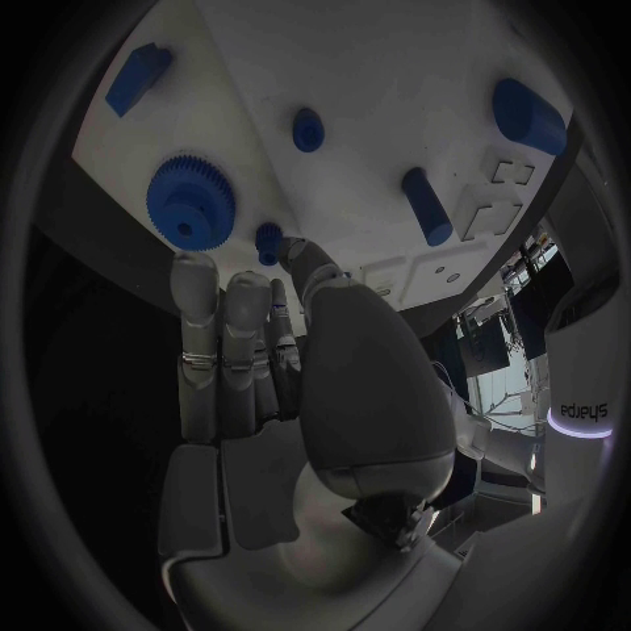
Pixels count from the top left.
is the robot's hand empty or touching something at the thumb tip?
Touching a small blue part
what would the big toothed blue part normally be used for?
It meshes with other toothed parts to transmit rotation.
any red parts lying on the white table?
No, the loose parts on the table are blue.
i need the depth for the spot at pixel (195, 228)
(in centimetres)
9.1
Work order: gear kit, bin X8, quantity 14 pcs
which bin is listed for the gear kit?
Bin X8
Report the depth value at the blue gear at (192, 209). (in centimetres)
8.0
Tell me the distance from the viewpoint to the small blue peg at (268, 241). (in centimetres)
12.2
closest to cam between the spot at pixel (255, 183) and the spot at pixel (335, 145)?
spot at pixel (335, 145)
